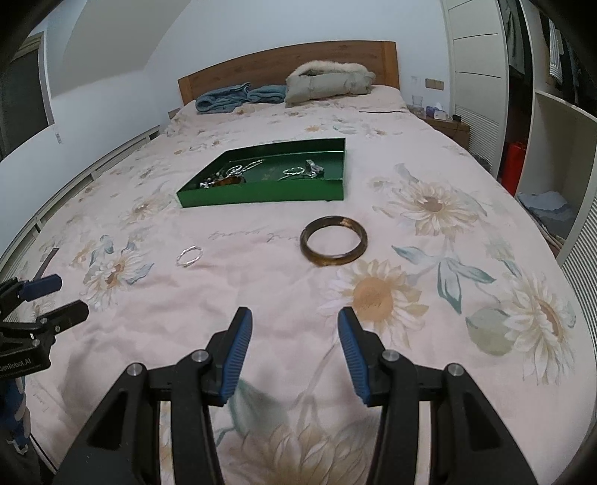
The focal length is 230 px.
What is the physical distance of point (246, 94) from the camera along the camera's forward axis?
4.164 feet

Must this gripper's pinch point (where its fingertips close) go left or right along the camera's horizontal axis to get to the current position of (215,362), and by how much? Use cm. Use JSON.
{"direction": "left", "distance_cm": 3.0}

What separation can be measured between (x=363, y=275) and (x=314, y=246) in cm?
6.7

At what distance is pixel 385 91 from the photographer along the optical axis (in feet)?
3.489

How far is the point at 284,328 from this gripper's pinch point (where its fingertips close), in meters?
0.064

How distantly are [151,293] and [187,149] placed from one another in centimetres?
77.5

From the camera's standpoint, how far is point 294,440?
0.378ft

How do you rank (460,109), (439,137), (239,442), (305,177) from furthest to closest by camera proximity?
(460,109)
(439,137)
(305,177)
(239,442)

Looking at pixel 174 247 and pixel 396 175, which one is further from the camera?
pixel 396 175

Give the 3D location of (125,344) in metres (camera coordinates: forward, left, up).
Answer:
(0.185, 0.187, -0.103)

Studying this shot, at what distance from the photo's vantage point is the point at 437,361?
135mm

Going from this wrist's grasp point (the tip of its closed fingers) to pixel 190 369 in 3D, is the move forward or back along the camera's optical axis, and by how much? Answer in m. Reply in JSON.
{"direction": "back", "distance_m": 0.065}

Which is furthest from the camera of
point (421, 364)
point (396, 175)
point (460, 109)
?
point (460, 109)

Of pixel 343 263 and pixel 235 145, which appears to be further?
pixel 235 145

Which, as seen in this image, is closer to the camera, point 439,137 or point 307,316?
point 307,316

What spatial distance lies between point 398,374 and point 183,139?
4.430 ft

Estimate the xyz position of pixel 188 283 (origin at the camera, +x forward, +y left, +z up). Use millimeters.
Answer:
(241, 122, -37)

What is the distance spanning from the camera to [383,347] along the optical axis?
0.081 metres

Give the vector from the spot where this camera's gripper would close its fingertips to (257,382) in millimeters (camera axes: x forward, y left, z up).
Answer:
(23, 30, -64)

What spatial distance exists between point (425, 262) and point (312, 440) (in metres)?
0.192

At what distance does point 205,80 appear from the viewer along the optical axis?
1.460 meters

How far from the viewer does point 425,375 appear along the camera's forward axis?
2.60 inches

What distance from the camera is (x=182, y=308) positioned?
21.5cm

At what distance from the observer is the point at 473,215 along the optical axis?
0.246 meters

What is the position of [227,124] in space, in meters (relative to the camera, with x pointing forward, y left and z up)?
(1.106, 0.382, 0.713)

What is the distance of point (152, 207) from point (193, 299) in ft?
1.035

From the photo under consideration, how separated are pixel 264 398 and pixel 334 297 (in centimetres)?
10.6
